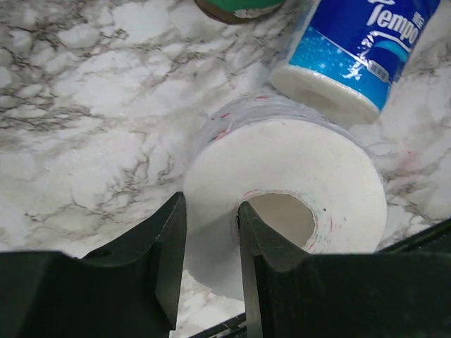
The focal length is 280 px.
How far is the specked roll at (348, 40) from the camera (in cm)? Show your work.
Real size ≈ 9.6 cm
Edges: (301, 15), (402, 69)
Size in the image = √((402 - 301)² + (69 - 15)²) = 115 px
Distance = focal length · real size / size in the image = 280 · 9.6 / 115 = 23.4 cm
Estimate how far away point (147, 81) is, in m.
0.295
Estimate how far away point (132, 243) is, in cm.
8.5
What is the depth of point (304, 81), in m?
0.236
